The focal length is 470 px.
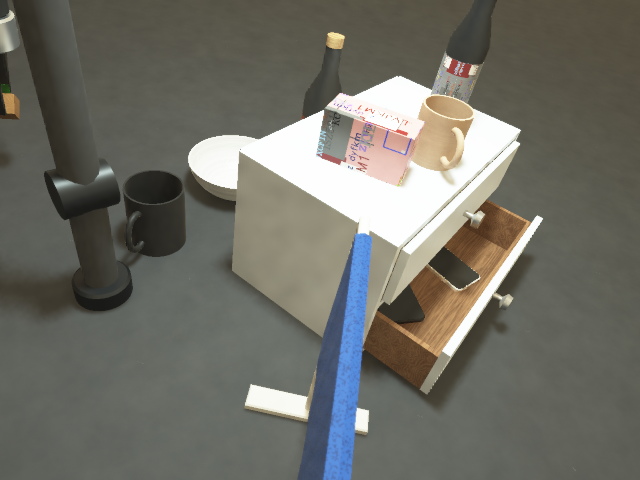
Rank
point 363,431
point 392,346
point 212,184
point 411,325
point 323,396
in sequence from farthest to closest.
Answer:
point 212,184
point 411,325
point 392,346
point 363,431
point 323,396

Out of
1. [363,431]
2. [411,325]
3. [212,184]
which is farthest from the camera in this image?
[212,184]

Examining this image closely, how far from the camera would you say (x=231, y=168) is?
0.974 m

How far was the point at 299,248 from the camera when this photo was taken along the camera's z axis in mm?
640

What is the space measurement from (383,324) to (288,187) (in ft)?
0.739

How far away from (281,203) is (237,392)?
256 mm

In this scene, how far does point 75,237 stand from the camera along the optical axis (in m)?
0.601

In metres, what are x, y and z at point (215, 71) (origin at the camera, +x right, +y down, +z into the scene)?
(-0.295, -0.476, 1.322)

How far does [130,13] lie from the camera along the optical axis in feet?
5.047

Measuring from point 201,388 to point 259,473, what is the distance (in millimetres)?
133

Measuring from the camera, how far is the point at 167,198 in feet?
2.615

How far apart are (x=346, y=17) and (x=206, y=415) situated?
68.61 inches

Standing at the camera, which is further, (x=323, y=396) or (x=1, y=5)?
(x=1, y=5)

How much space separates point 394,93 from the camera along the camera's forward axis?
2.777ft

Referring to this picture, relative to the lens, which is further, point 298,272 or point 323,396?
point 298,272

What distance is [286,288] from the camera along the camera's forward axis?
703 mm

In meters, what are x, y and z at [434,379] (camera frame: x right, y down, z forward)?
(0.152, 0.186, 0.623)

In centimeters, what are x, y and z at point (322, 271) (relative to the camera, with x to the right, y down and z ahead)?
(0.3, 4.3, 63.3)

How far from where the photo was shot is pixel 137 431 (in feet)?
1.833

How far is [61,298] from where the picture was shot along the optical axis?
0.679 meters

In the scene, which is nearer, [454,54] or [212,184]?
[454,54]

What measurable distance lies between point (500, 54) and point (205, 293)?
167.7cm

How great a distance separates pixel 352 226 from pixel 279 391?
0.241 meters
